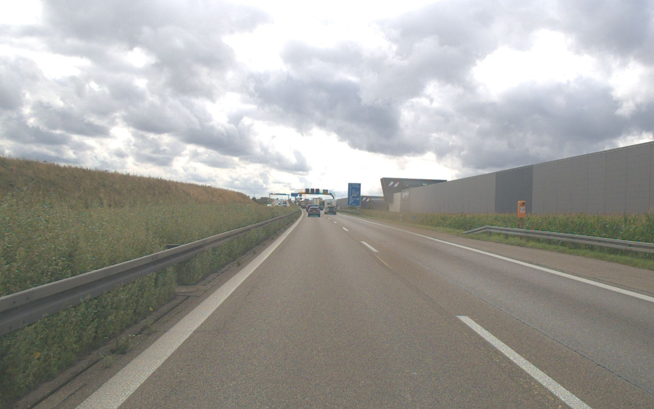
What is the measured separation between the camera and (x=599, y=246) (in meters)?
22.3

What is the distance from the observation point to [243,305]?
9.01 metres

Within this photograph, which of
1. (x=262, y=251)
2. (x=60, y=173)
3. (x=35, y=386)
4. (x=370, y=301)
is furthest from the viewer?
(x=60, y=173)

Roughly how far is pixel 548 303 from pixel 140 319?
20.6ft

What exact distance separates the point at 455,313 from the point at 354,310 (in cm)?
149

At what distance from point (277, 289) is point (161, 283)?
2432 millimetres

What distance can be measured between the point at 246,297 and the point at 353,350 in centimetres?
396

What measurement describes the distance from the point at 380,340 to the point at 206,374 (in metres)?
2.23

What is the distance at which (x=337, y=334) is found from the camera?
7.03 m

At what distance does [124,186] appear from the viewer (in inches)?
3134

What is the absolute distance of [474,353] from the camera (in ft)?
20.3

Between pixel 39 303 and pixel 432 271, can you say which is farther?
pixel 432 271

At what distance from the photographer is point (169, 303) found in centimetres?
920

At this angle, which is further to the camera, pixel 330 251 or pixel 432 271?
pixel 330 251

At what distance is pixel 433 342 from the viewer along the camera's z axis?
22.0 feet

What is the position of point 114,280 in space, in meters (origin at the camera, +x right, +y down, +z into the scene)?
(-2.57, 0.88, 7.14)

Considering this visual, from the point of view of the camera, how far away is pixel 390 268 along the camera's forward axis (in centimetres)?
1471

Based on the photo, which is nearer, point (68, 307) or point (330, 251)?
point (68, 307)

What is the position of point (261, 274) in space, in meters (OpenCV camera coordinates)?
(-1.45, 1.50, 13.16)

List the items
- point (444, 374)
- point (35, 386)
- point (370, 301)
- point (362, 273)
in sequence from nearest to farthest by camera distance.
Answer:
point (35, 386), point (444, 374), point (370, 301), point (362, 273)

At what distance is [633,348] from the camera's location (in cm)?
648

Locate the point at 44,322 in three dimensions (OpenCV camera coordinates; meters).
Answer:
(-2.49, 0.99, 5.20)

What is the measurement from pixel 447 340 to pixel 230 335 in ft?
8.34
